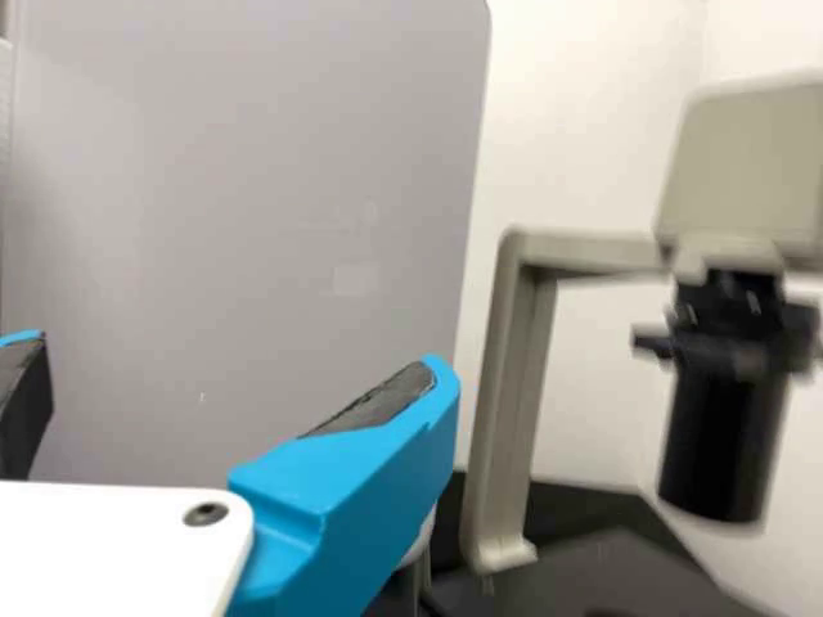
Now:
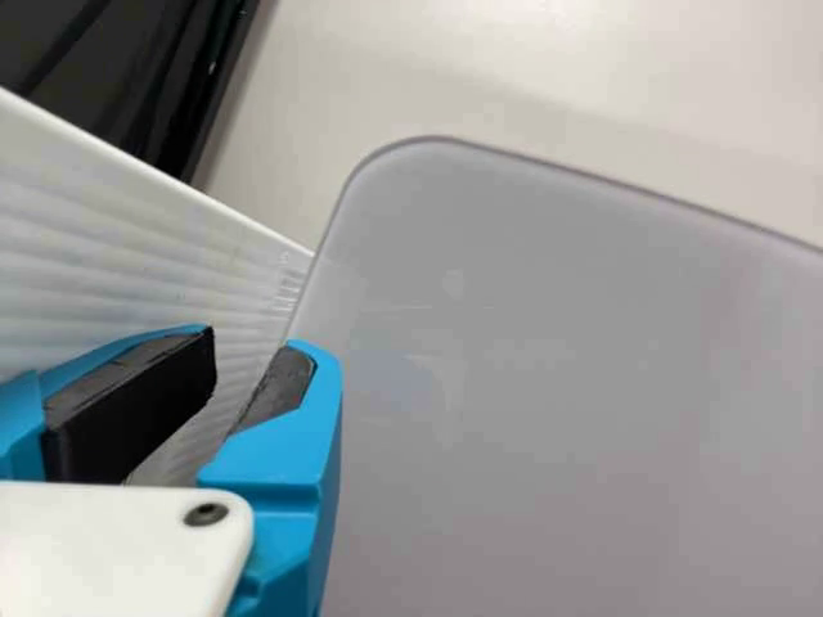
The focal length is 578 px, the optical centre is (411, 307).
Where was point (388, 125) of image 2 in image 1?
out of view
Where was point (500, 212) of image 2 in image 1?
out of view
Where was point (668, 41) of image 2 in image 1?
out of view
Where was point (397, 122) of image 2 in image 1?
out of view
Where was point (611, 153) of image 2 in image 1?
out of view
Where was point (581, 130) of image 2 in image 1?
out of view
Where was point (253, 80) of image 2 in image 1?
out of view
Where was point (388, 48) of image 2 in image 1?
out of view
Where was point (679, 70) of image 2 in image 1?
out of view
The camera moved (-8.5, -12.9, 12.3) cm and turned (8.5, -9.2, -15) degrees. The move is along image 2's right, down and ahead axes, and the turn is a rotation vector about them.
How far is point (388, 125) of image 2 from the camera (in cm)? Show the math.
In image 1: out of view, so can't triangulate
Depth by eye ≈ 74.8 cm
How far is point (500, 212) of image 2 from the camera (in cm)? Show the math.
In image 1: out of view, so can't triangulate
Depth by eye ≈ 23.5 cm
